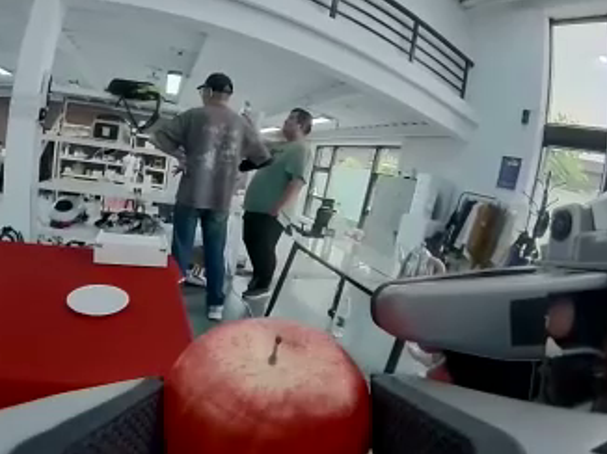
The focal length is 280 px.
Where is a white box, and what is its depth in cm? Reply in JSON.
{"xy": [112, 246], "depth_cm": 86.1}
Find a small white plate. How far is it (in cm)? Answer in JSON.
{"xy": [92, 300], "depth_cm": 63.5}
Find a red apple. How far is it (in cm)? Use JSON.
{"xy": [265, 402], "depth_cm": 6.8}
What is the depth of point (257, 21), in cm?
219.4
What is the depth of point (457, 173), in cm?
390.1
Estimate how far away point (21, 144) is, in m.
1.823
